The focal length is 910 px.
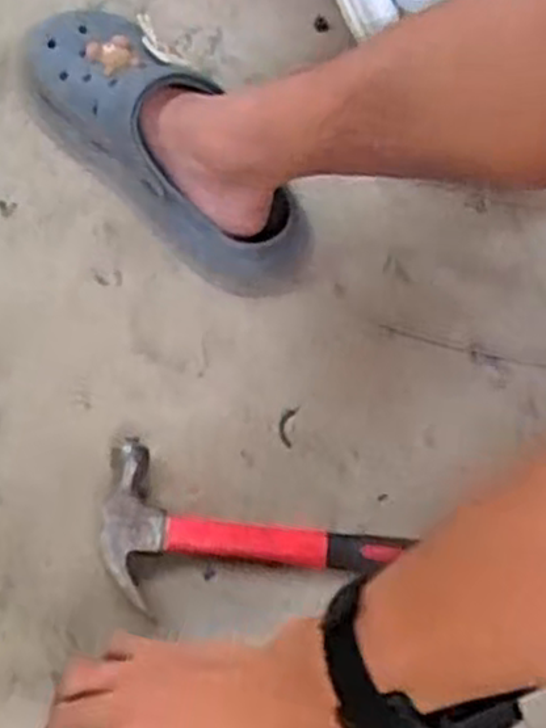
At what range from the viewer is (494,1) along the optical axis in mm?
415

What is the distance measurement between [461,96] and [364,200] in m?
0.243

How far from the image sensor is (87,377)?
0.629 metres

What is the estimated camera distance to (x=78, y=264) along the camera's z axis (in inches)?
25.54

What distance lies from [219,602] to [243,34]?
0.456m

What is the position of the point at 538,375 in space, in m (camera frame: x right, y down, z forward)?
(0.185, 0.005, 0.658)

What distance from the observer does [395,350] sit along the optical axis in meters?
0.663

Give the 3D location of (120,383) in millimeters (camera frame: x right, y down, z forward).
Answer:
(-105, 11, 629)

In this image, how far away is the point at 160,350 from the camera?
2.097 ft

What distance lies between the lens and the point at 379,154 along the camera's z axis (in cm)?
50.1

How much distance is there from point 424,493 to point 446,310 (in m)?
0.138

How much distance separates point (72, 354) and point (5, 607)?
163 millimetres

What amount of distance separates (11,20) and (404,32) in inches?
15.57

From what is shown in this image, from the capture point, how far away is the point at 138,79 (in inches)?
24.72

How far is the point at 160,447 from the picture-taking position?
0.618 metres

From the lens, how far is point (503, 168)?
1.486 ft

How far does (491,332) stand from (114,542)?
11.82 inches

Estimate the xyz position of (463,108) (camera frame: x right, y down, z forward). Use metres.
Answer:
(0.095, -0.127, 0.443)
